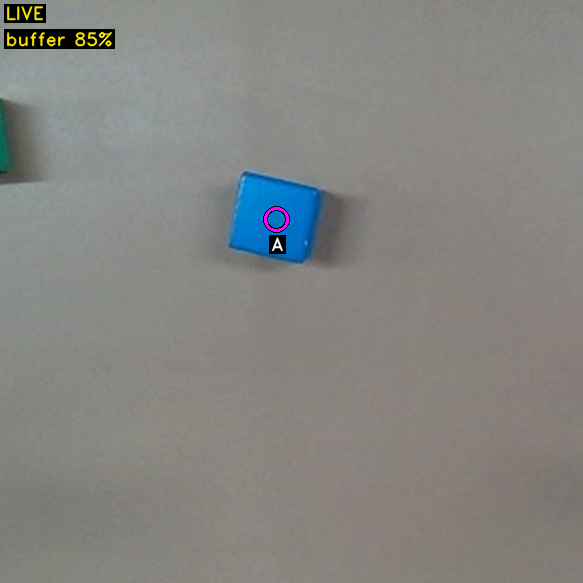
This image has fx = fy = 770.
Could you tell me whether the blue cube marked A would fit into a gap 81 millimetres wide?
yes
